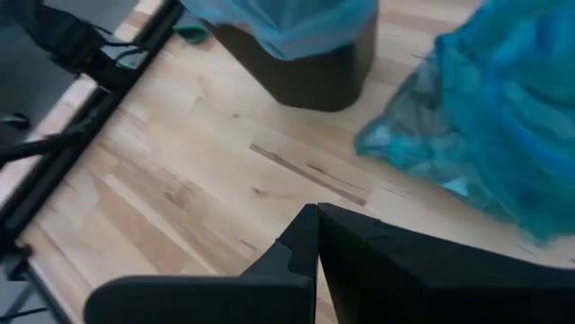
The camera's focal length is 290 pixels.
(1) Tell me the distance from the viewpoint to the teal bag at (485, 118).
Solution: approx. 25.2 cm
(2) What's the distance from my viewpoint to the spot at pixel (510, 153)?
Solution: approx. 24.3 cm
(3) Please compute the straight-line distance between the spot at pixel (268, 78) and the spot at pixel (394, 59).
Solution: approx. 19.8 cm
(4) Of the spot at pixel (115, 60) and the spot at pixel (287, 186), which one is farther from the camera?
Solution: the spot at pixel (115, 60)
